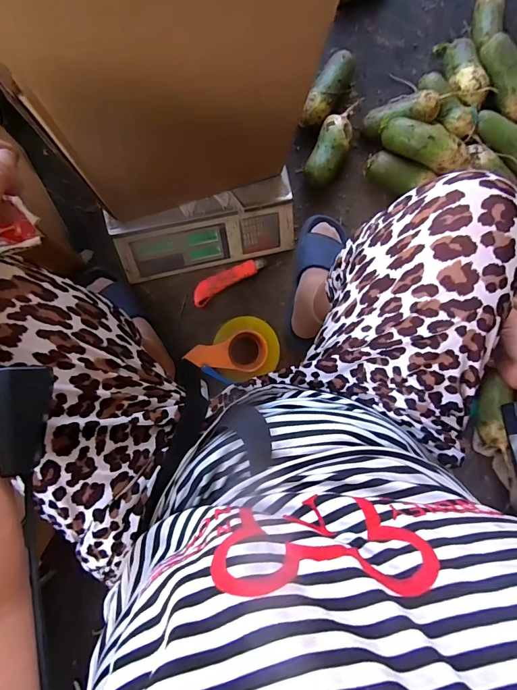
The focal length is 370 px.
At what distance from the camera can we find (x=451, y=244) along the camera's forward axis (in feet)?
1.05

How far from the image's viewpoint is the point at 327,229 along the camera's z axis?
2.451 feet

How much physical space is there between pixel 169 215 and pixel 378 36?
608 mm

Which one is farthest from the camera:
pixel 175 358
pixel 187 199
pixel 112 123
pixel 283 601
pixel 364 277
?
pixel 175 358

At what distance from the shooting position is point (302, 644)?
0.16 metres

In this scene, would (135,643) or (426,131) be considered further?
(426,131)

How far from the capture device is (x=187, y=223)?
678 millimetres

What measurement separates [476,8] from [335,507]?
3.446 ft

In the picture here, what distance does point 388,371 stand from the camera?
0.38 meters

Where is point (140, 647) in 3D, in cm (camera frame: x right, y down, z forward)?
(-6.0, 15.3, 18.9)

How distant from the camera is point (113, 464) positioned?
0.34m

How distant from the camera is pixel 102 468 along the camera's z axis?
0.33m

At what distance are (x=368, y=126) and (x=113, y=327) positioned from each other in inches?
26.52

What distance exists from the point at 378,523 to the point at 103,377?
0.24 meters

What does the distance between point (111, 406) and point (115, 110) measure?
1.296 feet

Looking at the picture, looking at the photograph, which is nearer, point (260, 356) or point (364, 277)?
point (364, 277)

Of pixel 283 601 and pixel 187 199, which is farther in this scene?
pixel 187 199

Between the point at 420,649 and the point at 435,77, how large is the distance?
93.3cm

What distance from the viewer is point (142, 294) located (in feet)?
2.42

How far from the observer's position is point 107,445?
1.097 feet

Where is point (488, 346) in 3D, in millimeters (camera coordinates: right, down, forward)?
(217, 2, 354)

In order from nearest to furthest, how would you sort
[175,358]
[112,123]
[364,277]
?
[364,277], [112,123], [175,358]

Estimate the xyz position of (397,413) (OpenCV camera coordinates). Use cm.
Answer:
(13.9, 6.8, 37.4)
